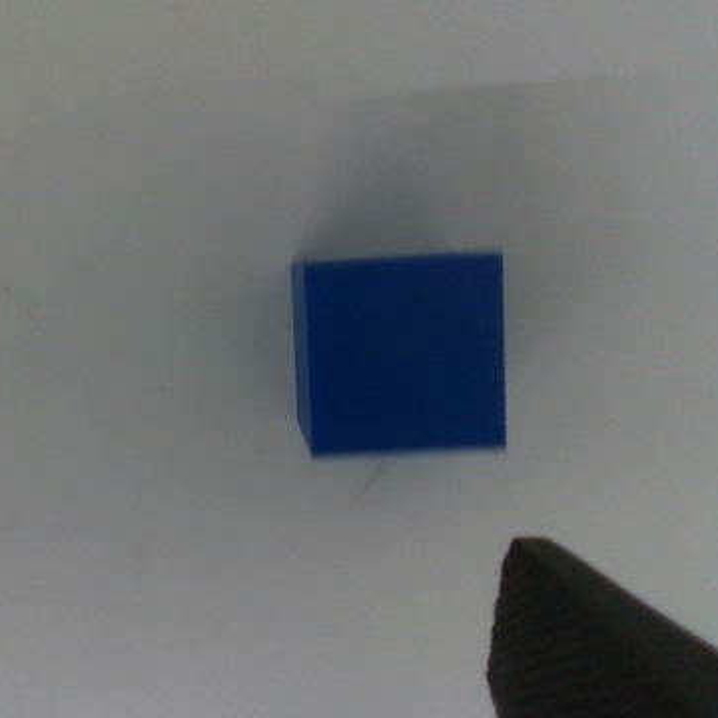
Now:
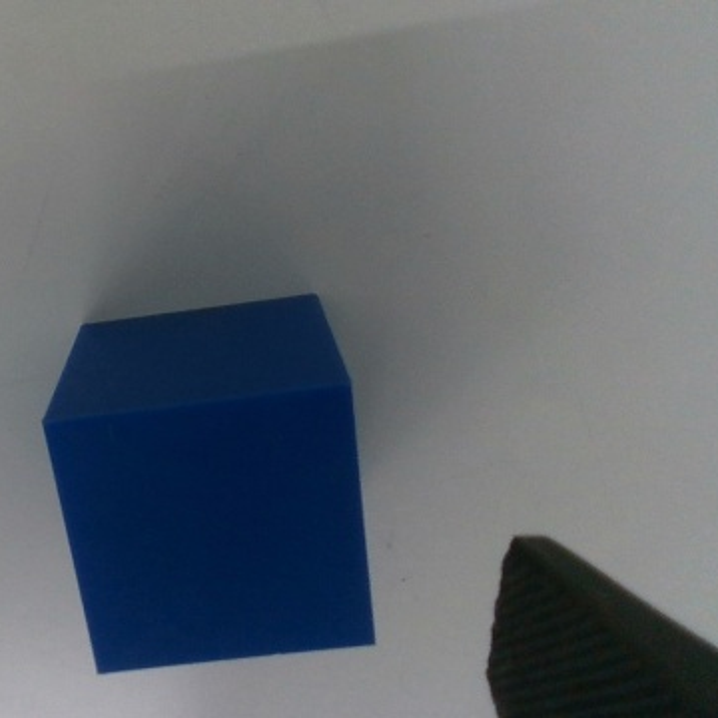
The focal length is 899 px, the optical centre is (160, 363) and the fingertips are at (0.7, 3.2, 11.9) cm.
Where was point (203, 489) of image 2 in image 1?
[399, 325]
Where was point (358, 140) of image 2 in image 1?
[486, 154]
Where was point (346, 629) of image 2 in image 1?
[485, 434]
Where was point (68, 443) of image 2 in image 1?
[316, 282]
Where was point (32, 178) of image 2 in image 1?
[271, 160]
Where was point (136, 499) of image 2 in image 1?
[354, 328]
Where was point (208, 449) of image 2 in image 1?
[405, 296]
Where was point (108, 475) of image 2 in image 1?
[339, 308]
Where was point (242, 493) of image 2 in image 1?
[424, 330]
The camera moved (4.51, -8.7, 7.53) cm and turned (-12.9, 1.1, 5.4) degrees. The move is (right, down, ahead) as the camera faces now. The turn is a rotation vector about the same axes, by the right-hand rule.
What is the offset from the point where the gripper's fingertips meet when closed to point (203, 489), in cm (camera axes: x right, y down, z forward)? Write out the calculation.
Match in image 1: (399, 325)
Lens distortion: small
With the camera's turn undone = (399, 325) rotated by (12.9, -1.1, -5.4) degrees = (375, 95)
Shift in y = 95 - 489 = -394 px
Pixels from centre = 95 - 363 = -268 px
Depth = (focal length * move down - pixels from centre * move ahead) / shift = (899 * (-8.7) - (-268) * 7.53) / (-394) = (-7821.3 - (-2018.04)) / (-394) = -5803.26 / (-394) = 14.7 cm
Right of the camera = (x - centre x) * depth / focal length = (203 - 160) * 14.7 / 899 = 0.7 cm
Down from the camera = (y - centre y) * depth / focal length = (489 - 363) * 14.7 / 899 = 2.1 cm
Offset = (right, down, depth) - fingertips = (0.7, 2.1, 14.7) - (0.7, 3.2, 11.9) = (0.0, -1.1, 2.8) cm
Is that point where the fingertips would close? no
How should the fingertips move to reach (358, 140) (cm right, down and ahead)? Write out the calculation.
Match in image 1: (486, 154)
Lens distortion: small
With the camera's turn undone = (486, 154) rotated by (12.9, -1.1, -5.4) degrees = (461, -105)
Shift in y = -105 - 140 = -245 px
Pixels from centre = -105 - 363 = -468 px
Depth = (focal length * move down - pixels from centre * move ahead) / shift = (899 * (-8.7) - (-468) * 7.53) / (-245) = (-7821.3 - (-3524.04)) / (-245) = -4297.26 / (-245) = 17.5 cm
Right of the camera = (x - centre x) * depth / focal length = (358 - 160) * 17.5 / 899 = 3.9 cm
Down from the camera = (y - centre y) * depth / focal length = (140 - 363) * 17.5 / 899 = -4.3 cm
Offset = (right, down, depth) - fingertips = (3.9, -4.3, 17.5) - (0.7, 3.2, 11.9) = (3.2, -7.5, 5.6) cm
Is that point where the fingertips would close? no
